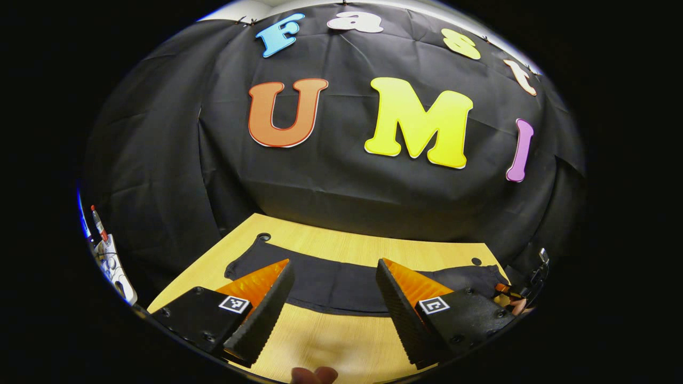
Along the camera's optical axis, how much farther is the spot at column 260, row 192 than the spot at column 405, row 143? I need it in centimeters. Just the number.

17.9

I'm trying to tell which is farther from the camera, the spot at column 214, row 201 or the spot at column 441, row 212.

spot at column 214, row 201

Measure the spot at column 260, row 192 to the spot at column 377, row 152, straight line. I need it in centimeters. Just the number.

47.1

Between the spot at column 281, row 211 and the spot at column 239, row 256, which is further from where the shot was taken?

spot at column 281, row 211

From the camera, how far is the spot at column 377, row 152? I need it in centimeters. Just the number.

48.0

